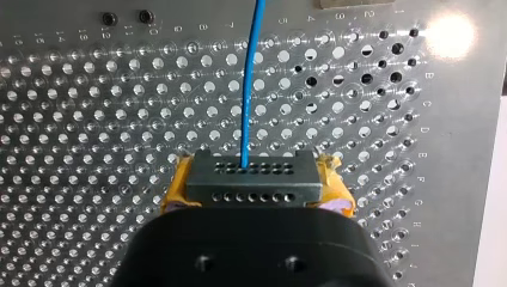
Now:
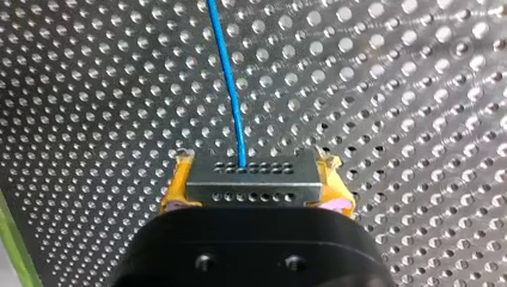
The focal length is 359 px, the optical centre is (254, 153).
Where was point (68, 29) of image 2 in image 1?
out of view
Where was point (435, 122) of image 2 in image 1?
[124, 236]
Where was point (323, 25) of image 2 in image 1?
[40, 165]
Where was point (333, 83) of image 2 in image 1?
[53, 204]
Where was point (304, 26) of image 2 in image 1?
[27, 164]
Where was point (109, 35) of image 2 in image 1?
out of view
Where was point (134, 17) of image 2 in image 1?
out of view
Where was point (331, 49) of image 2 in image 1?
[48, 181]
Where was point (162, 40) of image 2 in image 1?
out of view
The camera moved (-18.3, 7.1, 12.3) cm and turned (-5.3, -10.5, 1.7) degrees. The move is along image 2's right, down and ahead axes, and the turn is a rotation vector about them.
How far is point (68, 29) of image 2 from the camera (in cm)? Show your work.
In image 1: out of view, so can't triangulate
Depth by eye ~ 31.3 cm
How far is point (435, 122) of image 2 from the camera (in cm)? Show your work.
In image 1: (124, 236)
Lens distortion: small
Corrected for the turn = (124, 236) rotated by (5.3, 10.5, -1.7) degrees = (198, 201)
Parallax in x = 198 - 435 = -237 px
Pixels from centre = 198 - 254 = -56 px
Depth = (focal length * move right - pixels from centre * move ahead) / parallax = (359 * (-18.3) - (-56) * 12.3) / (-237) = (-6569.7 - (-688.8)) / (-237) = -5880.9 / (-237) = 24.8 cm
